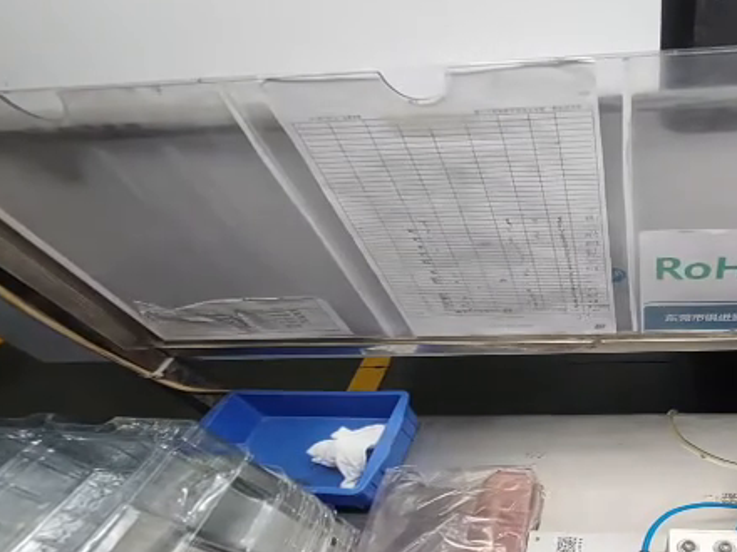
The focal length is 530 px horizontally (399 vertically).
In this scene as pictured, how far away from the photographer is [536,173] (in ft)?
1.29

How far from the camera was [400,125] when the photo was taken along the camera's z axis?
412mm

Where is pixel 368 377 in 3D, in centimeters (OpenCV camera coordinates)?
(-1.9, 46.8, 197.9)

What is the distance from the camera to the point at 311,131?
440mm

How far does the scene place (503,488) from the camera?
0.52 m

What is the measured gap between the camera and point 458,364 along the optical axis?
1.71 meters

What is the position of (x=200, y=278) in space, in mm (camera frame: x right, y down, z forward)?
(-144, 12, 613)

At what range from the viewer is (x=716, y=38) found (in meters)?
0.32

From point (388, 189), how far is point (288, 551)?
393mm

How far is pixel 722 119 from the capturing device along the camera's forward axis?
32.3 cm

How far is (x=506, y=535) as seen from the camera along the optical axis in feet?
1.51

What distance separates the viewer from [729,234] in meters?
0.37

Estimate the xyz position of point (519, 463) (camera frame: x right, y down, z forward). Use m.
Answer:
(0.152, 0.280, 0.564)
